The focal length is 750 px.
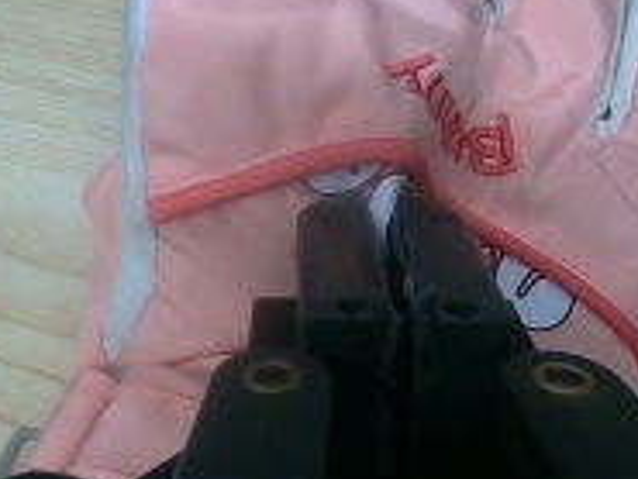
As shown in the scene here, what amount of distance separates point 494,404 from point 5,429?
0.09 meters

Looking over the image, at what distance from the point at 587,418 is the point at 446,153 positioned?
54 millimetres

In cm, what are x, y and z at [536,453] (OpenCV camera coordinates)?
(1.8, 1.8, 6.3)

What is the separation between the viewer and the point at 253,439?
6.3 cm

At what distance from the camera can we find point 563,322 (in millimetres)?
101

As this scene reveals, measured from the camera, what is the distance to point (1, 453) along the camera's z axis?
128 mm

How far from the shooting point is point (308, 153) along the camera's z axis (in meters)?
0.10

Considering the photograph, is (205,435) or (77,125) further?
(77,125)

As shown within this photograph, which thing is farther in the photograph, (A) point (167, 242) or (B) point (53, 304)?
(B) point (53, 304)

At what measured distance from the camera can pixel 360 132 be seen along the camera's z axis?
10.6 centimetres

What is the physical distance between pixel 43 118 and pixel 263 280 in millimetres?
76

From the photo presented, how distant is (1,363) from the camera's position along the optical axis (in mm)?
134

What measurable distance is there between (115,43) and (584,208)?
10.8cm

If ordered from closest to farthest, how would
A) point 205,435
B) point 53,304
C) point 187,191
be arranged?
point 205,435
point 187,191
point 53,304

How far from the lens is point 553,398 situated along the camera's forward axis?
6.9 cm

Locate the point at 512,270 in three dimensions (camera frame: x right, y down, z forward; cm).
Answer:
(2.6, 0.4, 10.3)

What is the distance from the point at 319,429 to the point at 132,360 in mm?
51

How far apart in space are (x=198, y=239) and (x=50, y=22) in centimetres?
8.9

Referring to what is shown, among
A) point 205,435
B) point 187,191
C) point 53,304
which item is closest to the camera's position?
point 205,435

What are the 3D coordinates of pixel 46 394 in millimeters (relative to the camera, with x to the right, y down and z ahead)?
(-48, 27, 131)

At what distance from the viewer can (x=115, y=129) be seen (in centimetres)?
15.4

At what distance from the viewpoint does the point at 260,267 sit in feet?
0.36
